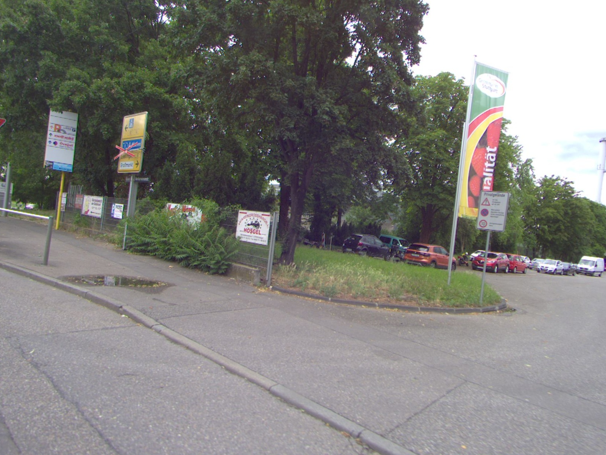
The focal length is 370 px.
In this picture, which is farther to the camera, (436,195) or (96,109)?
(436,195)

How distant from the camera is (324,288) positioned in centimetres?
836

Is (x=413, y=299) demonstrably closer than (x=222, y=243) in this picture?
Yes

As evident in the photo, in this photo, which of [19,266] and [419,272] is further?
[419,272]

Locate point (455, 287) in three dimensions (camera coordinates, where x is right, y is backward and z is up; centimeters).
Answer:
(486, -1161, -186)

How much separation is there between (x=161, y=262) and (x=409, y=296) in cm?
648

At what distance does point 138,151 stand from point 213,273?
16.3 feet

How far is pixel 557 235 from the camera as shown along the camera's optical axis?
226 ft

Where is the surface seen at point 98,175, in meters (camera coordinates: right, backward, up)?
(-10.09, -19.28, 2.48)

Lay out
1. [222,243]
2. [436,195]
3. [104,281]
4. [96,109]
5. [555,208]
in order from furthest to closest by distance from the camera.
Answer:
[555,208], [436,195], [96,109], [222,243], [104,281]

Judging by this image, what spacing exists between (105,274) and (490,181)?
1234cm

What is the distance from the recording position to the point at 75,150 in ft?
57.0

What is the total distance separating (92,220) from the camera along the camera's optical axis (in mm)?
16065

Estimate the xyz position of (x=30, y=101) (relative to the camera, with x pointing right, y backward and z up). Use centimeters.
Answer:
(-1232, -1792, 551)

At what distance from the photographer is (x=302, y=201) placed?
10927 millimetres

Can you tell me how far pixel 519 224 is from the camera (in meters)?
66.9

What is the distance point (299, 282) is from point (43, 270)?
5.05m

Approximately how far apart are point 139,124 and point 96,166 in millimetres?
8221

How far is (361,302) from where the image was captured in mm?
7828

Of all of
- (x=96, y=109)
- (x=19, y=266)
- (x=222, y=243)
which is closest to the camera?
(x=19, y=266)

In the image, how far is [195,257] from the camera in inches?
373

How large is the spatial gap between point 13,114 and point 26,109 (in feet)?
2.46

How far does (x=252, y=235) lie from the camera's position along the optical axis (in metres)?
8.83
